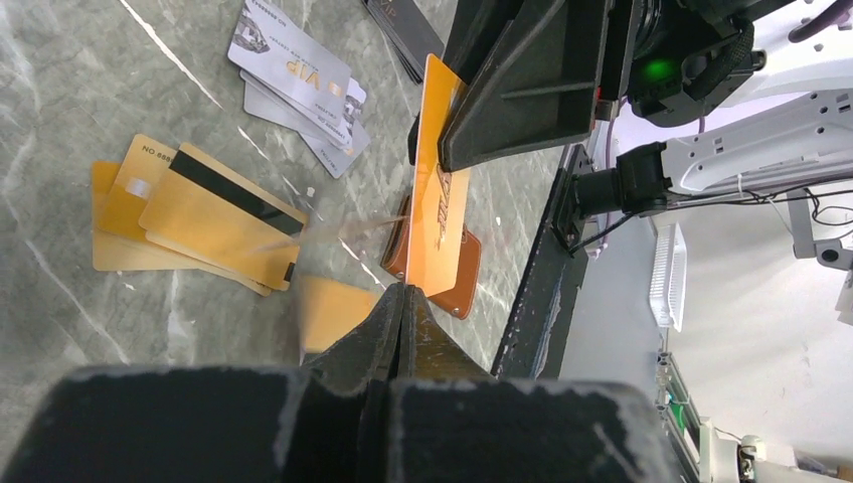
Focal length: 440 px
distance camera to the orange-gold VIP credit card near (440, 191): 0.17 meters
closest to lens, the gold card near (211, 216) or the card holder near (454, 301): The gold card
